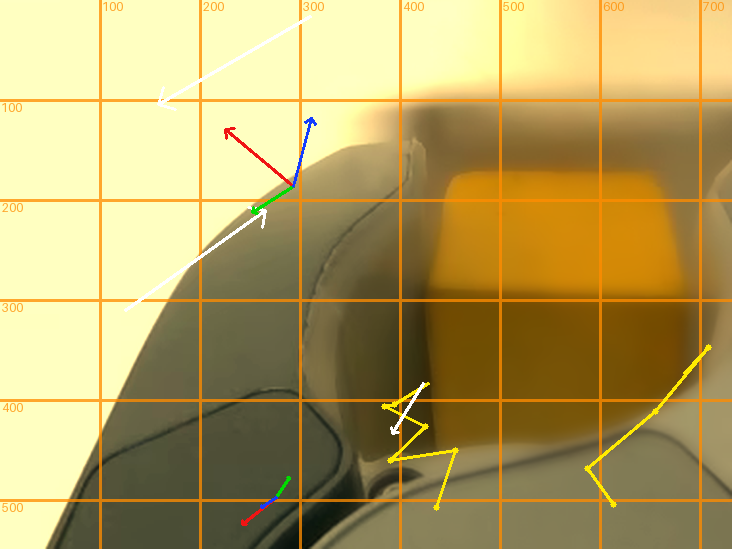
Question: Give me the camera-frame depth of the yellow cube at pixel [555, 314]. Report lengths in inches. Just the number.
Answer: 4.5

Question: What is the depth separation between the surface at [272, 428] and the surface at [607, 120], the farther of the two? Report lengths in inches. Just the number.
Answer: 3.0

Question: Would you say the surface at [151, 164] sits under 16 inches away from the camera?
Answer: Yes

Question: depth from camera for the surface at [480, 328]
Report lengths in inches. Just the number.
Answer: 4.6

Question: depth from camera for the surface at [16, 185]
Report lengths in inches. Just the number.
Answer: 7.3

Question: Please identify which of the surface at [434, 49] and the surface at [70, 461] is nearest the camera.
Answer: surface at [434, 49]

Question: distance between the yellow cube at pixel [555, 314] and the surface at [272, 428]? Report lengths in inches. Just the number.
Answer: 2.2

